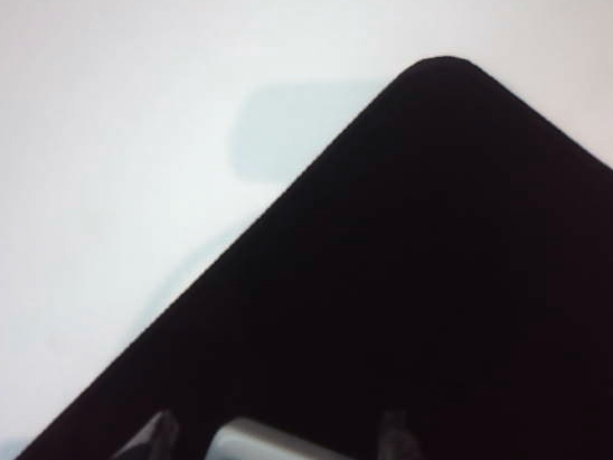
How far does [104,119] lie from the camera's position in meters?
0.153

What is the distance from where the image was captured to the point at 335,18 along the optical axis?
0.152 meters

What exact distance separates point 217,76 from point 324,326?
0.080 meters

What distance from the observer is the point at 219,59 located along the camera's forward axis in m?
0.154

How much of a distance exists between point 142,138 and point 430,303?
9.4 centimetres

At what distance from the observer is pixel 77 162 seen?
15.1cm

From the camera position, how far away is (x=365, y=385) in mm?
125

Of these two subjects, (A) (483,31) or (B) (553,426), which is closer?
(B) (553,426)

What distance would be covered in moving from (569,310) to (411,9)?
0.312ft

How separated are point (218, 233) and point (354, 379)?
0.053m

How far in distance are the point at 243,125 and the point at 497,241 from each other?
0.253 feet

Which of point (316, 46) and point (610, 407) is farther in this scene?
point (316, 46)

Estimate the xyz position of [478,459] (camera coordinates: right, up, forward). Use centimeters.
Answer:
(4.0, -5.4, 11.8)

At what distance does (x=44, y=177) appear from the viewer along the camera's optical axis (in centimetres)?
15.1

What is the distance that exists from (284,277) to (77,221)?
0.062m

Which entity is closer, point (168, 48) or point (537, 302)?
point (537, 302)

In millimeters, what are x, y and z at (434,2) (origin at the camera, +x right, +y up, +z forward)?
(38, 67, 150)

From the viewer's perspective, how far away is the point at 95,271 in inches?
5.60

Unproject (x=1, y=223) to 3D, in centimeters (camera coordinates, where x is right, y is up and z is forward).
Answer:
(-8.7, 0.2, 14.9)

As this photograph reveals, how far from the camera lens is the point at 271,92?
149 mm

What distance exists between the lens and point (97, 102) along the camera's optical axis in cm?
15.5
